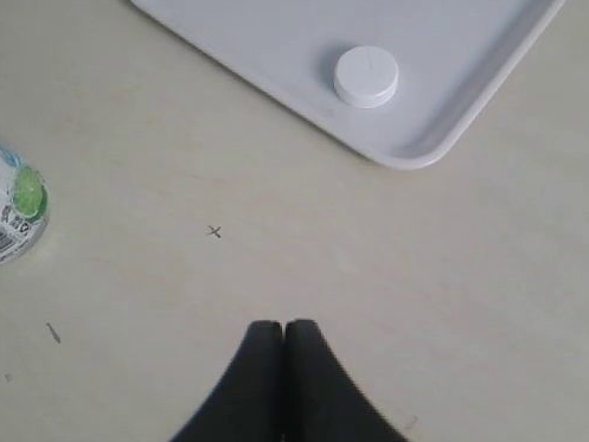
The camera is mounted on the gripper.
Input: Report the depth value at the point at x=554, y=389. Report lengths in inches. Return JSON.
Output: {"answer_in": 11.8}
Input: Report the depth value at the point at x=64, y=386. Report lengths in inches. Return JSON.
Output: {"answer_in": 12.6}
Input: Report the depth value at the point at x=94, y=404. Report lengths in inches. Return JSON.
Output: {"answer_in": 12.4}
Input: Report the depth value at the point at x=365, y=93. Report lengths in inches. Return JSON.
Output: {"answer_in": 14.1}
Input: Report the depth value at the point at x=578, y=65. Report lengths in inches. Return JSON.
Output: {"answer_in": 14.4}
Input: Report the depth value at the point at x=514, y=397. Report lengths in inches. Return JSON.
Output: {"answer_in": 11.8}
